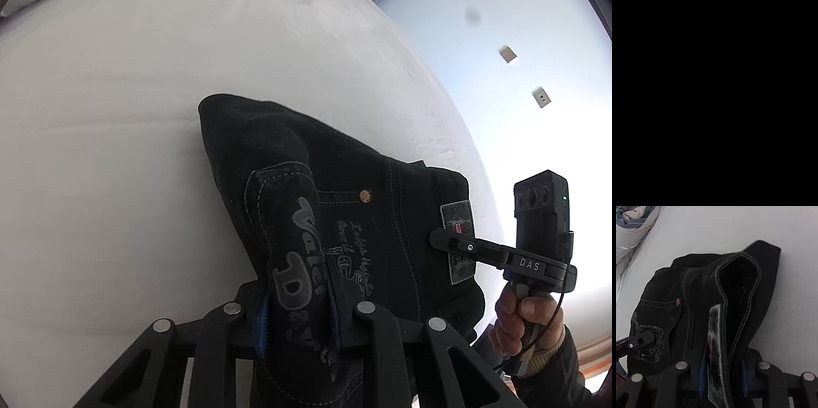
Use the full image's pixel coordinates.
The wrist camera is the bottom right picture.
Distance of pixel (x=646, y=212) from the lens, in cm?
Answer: Approximately 62.5cm
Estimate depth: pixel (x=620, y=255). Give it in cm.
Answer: Approximately 66.5cm
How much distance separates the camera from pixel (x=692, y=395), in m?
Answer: Approximately 0.073m
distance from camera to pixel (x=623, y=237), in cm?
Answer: Approximately 55.8cm
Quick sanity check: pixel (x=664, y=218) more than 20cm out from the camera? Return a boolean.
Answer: True
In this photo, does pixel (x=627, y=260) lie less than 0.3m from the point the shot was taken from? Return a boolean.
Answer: False
